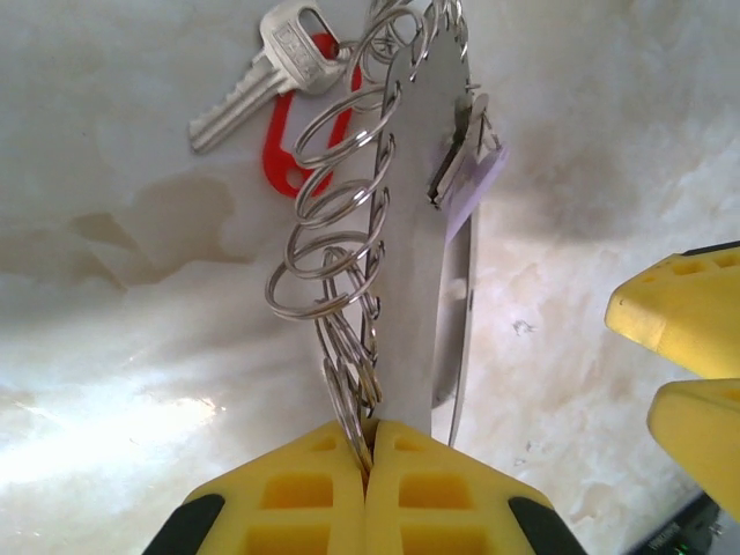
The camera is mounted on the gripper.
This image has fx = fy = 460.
How big is the depth gap between the spot at pixel [732, 193] and the spot at pixel [682, 441]? Tell me briefly.
Close to 203 mm.
How far off is the spot at pixel [260, 355] from whoever took this picture? Tell me briefly.
Looks like 144 mm.
How far from the camera would you say the red-tagged key at pixel [261, 76] is? Tell me briefly.
125 mm or so.
Depth to the spot at pixel [300, 167], please. Tell me briefly.
That's 136 mm.
How far back from the lens is the spot at pixel [231, 75]? Tell me briefly.
121 mm or so.
Is distance camera to the spot at pixel [598, 286] smaller than 400 mm?
Yes.
What is the distance between the spot at pixel [231, 75] and the red-tagged key at pixel [261, 76], measured point to point? Tell me briefly.
Close to 8 mm.
Give me the depth of the spot at pixel [557, 356]. Tell me briefly.
About 235 mm from the camera.
